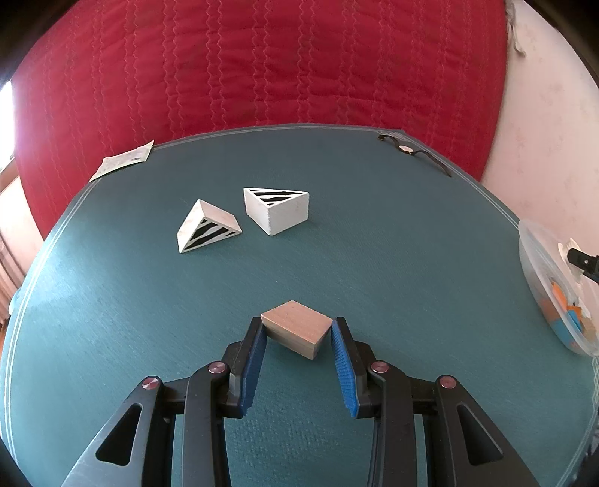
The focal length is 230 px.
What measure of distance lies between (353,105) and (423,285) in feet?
1.669

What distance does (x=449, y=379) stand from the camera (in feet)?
0.214

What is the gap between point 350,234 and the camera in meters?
0.203

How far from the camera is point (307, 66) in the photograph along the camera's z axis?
380mm

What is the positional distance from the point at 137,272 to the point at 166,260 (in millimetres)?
29

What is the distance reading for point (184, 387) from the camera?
71mm

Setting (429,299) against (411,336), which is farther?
(429,299)

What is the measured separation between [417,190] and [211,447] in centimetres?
33.4

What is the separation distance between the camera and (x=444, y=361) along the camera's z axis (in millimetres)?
121

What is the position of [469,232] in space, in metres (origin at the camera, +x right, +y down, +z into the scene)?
(0.201, -0.037, 0.222)

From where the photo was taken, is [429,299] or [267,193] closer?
[429,299]

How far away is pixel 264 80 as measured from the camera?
0.387 metres

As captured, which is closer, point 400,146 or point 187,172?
point 187,172

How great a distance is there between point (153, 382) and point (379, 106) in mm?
661

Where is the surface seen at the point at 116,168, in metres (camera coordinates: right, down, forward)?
(-0.359, -0.184, 0.314)

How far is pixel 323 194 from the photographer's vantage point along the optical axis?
0.247m

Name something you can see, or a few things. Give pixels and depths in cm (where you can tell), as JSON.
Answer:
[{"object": "wristwatch", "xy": [406, 149], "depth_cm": 38.4}, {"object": "teal table", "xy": [131, 318], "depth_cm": 13.2}, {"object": "paper slip", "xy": [124, 161], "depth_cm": 33.1}, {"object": "red quilt", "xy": [262, 64]}, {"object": "plain wooden block", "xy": [298, 330], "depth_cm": 10.7}]

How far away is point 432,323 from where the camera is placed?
142mm
